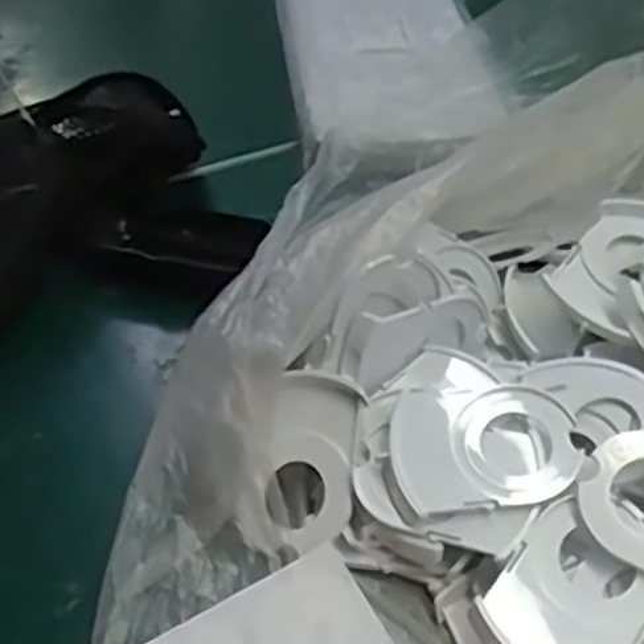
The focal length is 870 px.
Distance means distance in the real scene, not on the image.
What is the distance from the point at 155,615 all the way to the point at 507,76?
1.229 ft

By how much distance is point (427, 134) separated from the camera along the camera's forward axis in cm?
54.2

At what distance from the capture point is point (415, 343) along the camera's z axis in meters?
0.40

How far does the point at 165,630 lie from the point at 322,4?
0.53 meters

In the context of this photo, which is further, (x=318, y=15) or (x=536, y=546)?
(x=318, y=15)

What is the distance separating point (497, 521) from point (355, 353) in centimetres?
9.7

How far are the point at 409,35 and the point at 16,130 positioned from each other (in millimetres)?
339

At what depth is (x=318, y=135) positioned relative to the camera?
527mm

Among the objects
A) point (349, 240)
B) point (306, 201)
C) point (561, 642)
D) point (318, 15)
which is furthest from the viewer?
point (318, 15)

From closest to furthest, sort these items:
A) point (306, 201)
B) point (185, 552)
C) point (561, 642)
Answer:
point (561, 642) → point (185, 552) → point (306, 201)

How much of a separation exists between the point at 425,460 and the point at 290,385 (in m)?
0.07

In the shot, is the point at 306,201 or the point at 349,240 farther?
the point at 306,201

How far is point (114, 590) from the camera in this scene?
0.35 metres

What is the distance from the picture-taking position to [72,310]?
51.4 centimetres

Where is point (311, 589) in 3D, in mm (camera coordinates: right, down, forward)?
(-4, 108, 347)

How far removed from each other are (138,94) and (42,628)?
0.33 meters

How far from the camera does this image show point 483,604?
1.020ft

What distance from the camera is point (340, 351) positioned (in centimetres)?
38.6

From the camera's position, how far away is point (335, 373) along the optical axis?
1.258 feet

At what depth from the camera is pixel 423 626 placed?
13.36 inches

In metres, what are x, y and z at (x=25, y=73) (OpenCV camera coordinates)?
(-0.252, -0.211, 0.772)

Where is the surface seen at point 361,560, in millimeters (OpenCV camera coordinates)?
(17, 100, 359)

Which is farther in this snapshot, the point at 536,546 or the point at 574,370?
the point at 574,370
